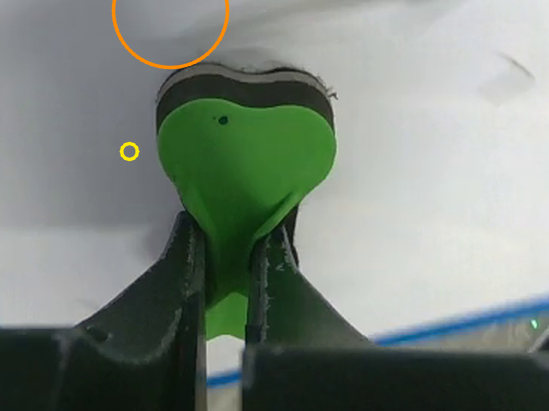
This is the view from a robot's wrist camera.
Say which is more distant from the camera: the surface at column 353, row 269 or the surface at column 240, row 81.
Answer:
The surface at column 353, row 269
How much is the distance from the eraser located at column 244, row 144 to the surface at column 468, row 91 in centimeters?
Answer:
5.4 centimetres
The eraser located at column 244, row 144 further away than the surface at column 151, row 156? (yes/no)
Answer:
No
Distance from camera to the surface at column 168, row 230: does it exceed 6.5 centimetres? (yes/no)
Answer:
Yes
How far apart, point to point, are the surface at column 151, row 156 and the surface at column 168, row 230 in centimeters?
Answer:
2.3 centimetres
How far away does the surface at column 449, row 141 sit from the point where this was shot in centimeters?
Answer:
13.9 centimetres
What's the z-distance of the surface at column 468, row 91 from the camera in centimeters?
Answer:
13.2 centimetres
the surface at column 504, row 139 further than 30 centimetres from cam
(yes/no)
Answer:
No
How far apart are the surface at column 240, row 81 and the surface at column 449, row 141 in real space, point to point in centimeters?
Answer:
5.4 centimetres
